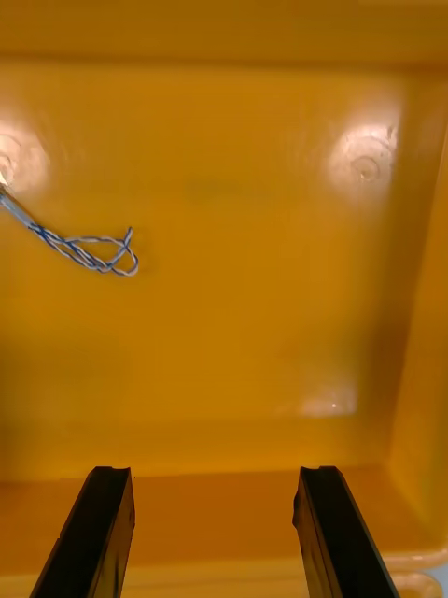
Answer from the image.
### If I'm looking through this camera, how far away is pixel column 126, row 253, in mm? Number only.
219

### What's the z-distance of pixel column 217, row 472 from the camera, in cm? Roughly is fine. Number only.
27

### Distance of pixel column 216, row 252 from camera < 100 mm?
No

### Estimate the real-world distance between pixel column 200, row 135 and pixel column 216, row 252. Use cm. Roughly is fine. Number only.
7

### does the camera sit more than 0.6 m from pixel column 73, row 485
No

